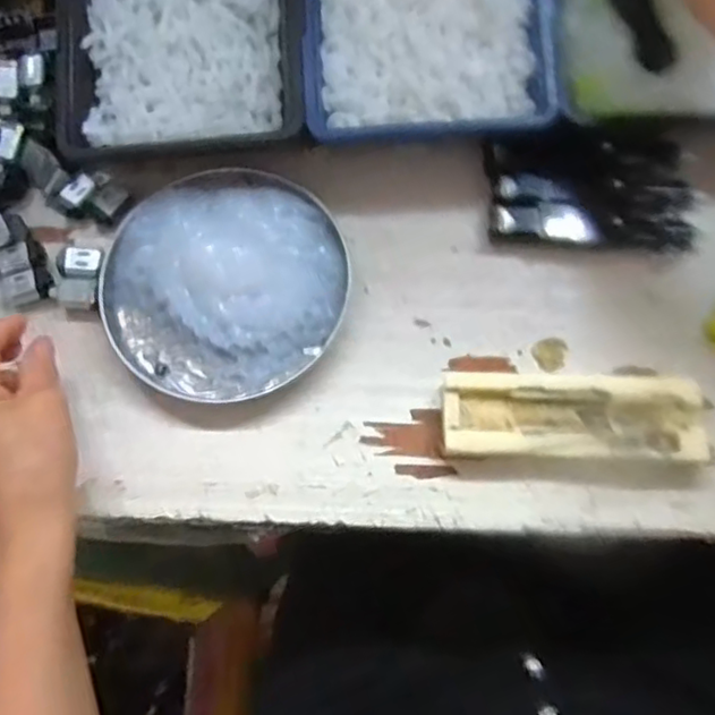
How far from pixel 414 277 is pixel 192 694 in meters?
0.43

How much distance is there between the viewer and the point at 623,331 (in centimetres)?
43.2

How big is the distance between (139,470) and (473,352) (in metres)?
0.20

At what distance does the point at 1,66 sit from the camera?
1.395 feet

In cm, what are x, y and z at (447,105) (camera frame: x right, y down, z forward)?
(5.3, -15.0, 42.1)

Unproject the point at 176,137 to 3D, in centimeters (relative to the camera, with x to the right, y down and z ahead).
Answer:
(-11.1, -13.4, 43.0)

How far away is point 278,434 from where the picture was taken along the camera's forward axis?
41.8 cm

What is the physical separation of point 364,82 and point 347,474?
0.23 m

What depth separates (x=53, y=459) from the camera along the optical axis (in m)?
0.35

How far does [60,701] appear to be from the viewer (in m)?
0.33

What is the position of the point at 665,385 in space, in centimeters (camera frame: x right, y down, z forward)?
(17.1, 1.5, 40.5)

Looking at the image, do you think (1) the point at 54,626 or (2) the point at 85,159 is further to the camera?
(2) the point at 85,159

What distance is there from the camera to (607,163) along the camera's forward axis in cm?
43.8

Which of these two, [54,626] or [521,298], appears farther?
[521,298]

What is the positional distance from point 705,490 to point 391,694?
0.731 feet

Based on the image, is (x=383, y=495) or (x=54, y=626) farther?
(x=383, y=495)

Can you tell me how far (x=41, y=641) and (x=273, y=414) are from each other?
0.530 feet

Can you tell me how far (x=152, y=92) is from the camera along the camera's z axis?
1.443 feet

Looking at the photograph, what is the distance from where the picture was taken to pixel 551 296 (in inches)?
17.13

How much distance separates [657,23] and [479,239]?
16.4 cm

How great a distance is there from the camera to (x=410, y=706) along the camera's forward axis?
17.92 inches
